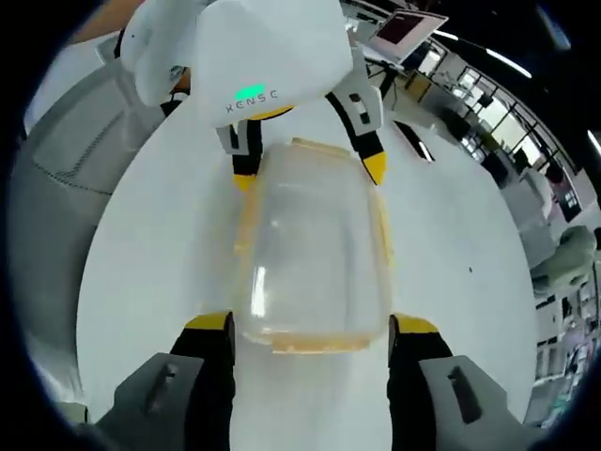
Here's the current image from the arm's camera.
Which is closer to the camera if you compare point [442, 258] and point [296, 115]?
point [442, 258]

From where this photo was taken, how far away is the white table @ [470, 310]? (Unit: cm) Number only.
23.0

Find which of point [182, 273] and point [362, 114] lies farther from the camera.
point [182, 273]

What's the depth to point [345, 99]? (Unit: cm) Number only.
10.8

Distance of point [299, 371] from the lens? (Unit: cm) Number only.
14.9

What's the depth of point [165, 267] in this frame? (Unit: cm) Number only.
16.0

